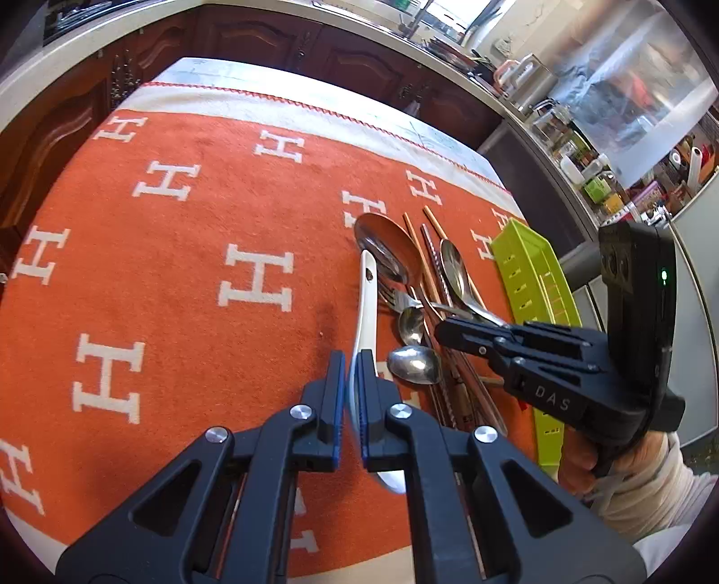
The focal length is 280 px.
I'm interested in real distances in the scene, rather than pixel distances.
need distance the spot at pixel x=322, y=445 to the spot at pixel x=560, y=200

90.6 cm.

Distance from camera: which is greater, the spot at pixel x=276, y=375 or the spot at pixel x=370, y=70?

The spot at pixel x=370, y=70.

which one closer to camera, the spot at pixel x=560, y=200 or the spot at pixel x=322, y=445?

The spot at pixel x=322, y=445.

